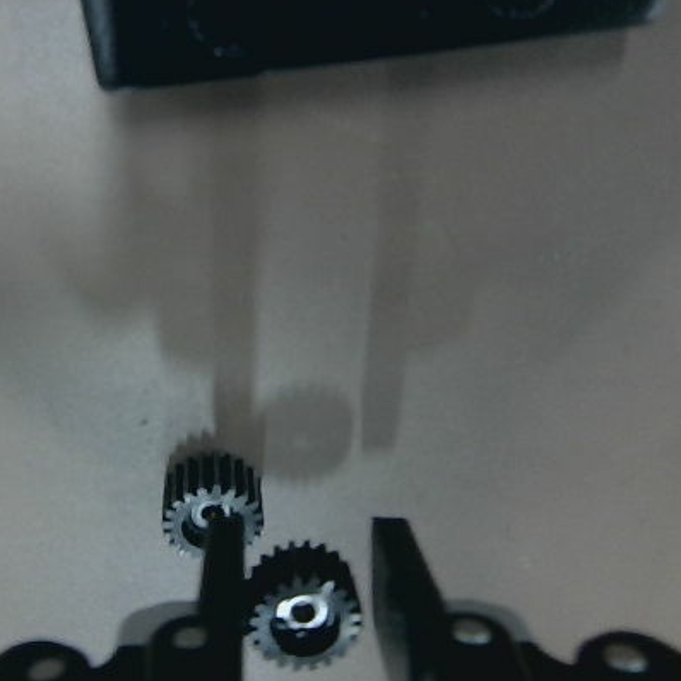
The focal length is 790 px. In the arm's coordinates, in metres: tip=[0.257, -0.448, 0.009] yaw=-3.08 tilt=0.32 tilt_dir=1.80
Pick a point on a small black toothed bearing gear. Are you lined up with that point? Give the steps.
Small black toothed bearing gear: pixel (209, 485)
Where the gripper would land: (307, 566)
Offset right in the picture ≈ -0.019 m
Offset up in the picture ≈ 0.011 m
Picture right, in the arm's axes = (cos(yaw), sin(yaw)) = (cos(-3.08), sin(-3.08)) = (-0.998, -0.062)
Picture up, in the arm's axes = (-sin(yaw), cos(yaw)) = (0.062, -0.998)
Move = offset right * picture right + offset up * picture up = -0.019 * (-0.998, -0.062) + 0.011 * (0.062, -0.998) = (0.020, -0.010) m
New position = tip + move = (0.257, -0.448) + (0.020, -0.010) = (0.277, -0.458) m
Distance to move = sqrt(0.020^2 + (-0.010)^2) = 0.022 m
Lined up (within 0.02 m)? 0.022 >= 0.02, so no
